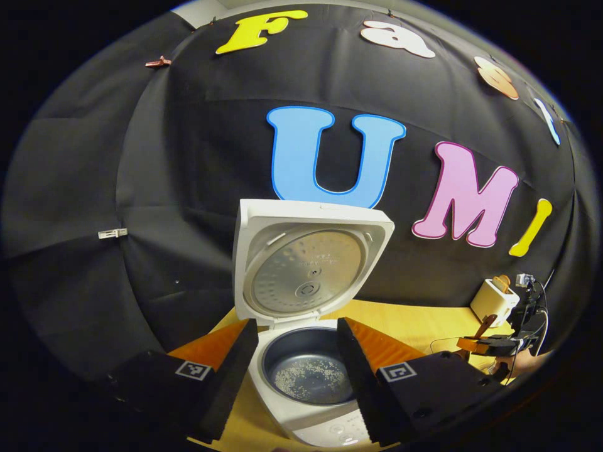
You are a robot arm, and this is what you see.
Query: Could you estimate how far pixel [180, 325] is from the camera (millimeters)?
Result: I'd say 612 millimeters.
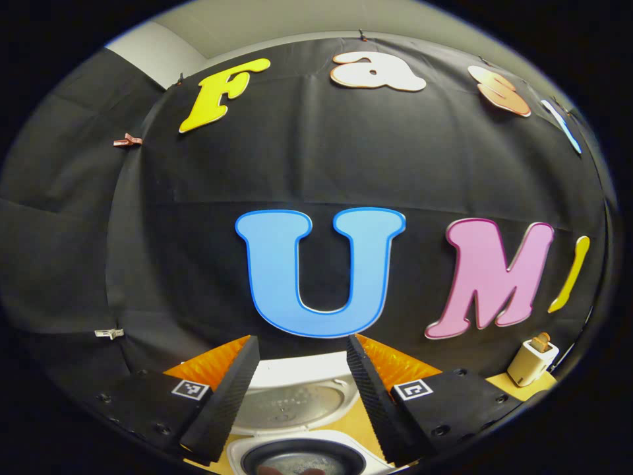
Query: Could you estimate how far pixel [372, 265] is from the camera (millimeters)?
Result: I'd say 383 millimeters.
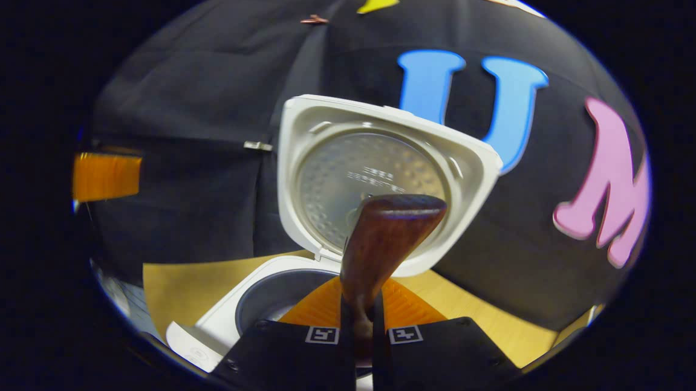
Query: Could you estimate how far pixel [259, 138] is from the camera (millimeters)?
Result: I'd say 549 millimeters.
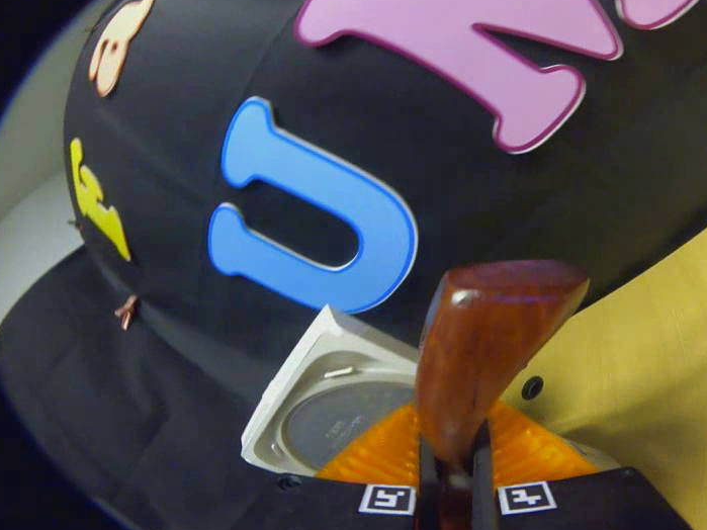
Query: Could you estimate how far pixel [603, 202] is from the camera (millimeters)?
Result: I'd say 306 millimeters.
